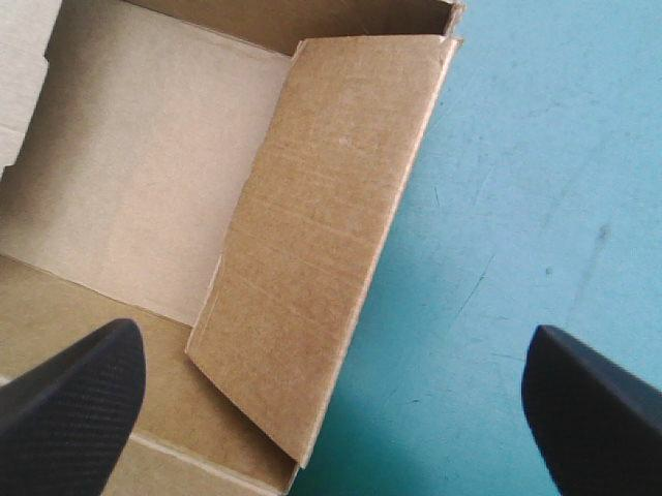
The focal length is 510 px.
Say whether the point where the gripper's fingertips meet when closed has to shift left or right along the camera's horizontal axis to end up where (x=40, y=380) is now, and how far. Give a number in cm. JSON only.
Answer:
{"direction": "left", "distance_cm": 5.1}

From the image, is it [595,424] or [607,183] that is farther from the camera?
[607,183]

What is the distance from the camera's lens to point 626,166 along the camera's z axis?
0.30 metres

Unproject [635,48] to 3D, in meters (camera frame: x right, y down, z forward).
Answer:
(0.178, -0.103, 0.301)

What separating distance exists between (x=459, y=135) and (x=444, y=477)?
0.20 meters

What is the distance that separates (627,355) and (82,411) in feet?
0.96

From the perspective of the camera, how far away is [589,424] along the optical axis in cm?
9.6

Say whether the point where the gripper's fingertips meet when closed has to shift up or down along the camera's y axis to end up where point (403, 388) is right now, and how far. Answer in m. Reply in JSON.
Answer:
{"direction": "down", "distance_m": 0.064}

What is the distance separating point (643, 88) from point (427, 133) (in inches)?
4.95

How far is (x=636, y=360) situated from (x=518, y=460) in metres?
0.09

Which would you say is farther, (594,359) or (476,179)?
(476,179)

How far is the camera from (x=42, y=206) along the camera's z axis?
1.051ft

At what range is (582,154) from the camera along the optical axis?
30.0 centimetres

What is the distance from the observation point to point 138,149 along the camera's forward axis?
12.52 inches

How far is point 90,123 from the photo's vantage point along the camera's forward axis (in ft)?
1.05

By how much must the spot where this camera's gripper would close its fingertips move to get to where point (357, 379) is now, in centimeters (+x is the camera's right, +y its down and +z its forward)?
(1.5, 6.0, 18.2)

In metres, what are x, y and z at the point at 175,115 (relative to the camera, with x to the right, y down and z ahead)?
(-0.096, -0.068, 0.318)

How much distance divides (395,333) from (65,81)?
0.26 meters

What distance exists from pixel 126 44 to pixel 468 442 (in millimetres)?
315

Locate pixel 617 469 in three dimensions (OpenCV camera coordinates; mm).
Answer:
(48, 41, 87)

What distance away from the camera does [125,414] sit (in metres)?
0.11

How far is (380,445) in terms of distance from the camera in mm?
301

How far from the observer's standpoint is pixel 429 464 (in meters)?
0.30

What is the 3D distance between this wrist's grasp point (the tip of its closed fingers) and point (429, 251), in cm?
19.2
